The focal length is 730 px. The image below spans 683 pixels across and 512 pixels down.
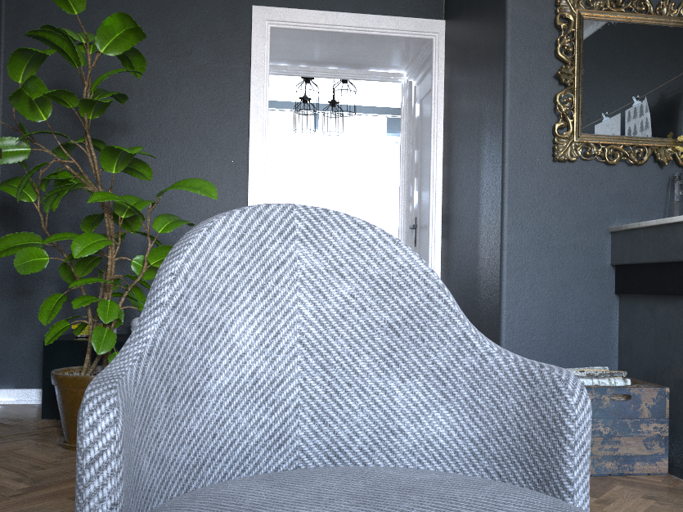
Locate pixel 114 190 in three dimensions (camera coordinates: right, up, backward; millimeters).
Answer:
(-1269, 368, -4134)

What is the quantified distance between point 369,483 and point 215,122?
11.5ft

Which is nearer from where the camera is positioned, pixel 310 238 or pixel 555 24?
pixel 310 238

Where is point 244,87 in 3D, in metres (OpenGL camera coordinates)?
(-0.56, 0.97, -4.23)

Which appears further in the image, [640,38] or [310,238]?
[640,38]

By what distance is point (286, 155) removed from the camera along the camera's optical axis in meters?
8.78

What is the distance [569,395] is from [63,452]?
2.46 meters

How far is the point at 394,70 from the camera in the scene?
5230 mm

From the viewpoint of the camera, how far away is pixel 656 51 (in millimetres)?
3292

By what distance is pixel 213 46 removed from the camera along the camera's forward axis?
422cm

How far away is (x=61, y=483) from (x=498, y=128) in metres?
2.29

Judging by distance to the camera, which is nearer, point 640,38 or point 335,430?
point 335,430

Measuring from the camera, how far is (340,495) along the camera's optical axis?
915mm

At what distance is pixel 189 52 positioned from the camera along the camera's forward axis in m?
4.21

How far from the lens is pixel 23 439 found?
311 cm

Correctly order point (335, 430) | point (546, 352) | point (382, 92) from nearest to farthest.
point (335, 430)
point (546, 352)
point (382, 92)

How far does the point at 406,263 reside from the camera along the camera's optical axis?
3.74ft

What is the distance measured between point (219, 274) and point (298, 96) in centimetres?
822

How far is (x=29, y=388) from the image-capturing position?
4040mm

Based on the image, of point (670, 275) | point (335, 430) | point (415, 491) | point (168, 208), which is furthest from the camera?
point (168, 208)

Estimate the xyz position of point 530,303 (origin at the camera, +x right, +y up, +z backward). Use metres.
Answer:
(0.84, -0.21, -3.20)

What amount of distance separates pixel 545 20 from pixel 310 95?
3.79 m

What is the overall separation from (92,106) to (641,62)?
2.41 m
